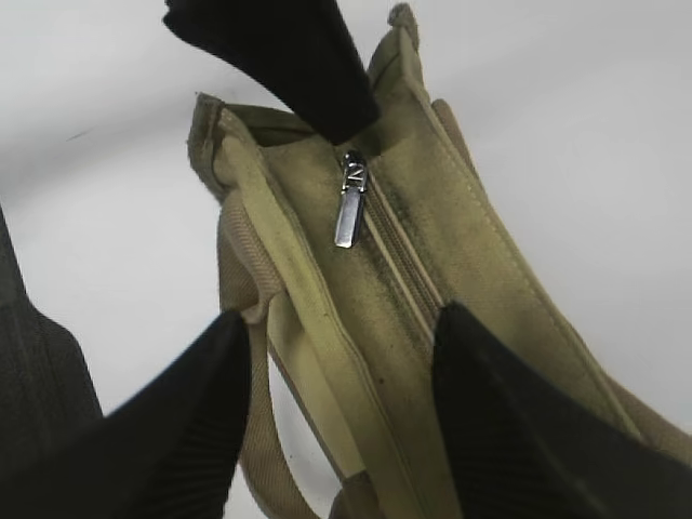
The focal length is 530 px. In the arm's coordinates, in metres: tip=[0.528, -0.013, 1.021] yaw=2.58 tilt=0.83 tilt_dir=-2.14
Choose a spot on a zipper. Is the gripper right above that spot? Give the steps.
Zipper: pixel (418, 291)
Where the gripper would land: (336, 394)
Error right in the picture ≈ 0.031 m
Error up in the picture ≈ 0.036 m
Picture right, in the arm's axes = (cos(yaw), sin(yaw)) = (cos(2.58), sin(2.58)) = (-0.846, 0.533)
Picture up, in the arm's axes = (-sin(yaw), cos(yaw)) = (-0.533, -0.846)
Move = error right · picture right + error up · picture up = 0.031 · (-0.846, 0.533) + 0.036 · (-0.533, -0.846) = (-0.045, -0.014) m
Goal = tip + move = (0.528, -0.013) + (-0.045, -0.014) = (0.483, -0.027) m
Length of the move = √((-0.045)² + (-0.014)²) = 0.047 m
Lined up (within 0.02 m)? 0.047 ≥ 0.02, so no
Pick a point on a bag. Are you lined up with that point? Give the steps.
Bag: pixel (342, 303)
Where the gripper would land: (336, 394)
Error right in the picture ≈ 0.002 m
Error up in the picture ≈ 0.033 m
Picture right, in the arm's axes = (cos(yaw), sin(yaw)) = (cos(2.58), sin(2.58)) = (-0.846, 0.533)
Picture up, in the arm's axes = (-sin(yaw), cos(yaw)) = (-0.533, -0.846)
Move = error right · picture right + error up · picture up = 0.002 · (-0.846, 0.533) + 0.033 · (-0.533, -0.846) = (-0.019, -0.027) m
Goal = tip + move = (0.528, -0.013) + (-0.019, -0.027) = (0.509, -0.040) m
Length of the move = √((-0.019)² + (-0.027)²) = 0.033 m
Lined up (within 0.02 m)? 0.033 ≥ 0.02, so no
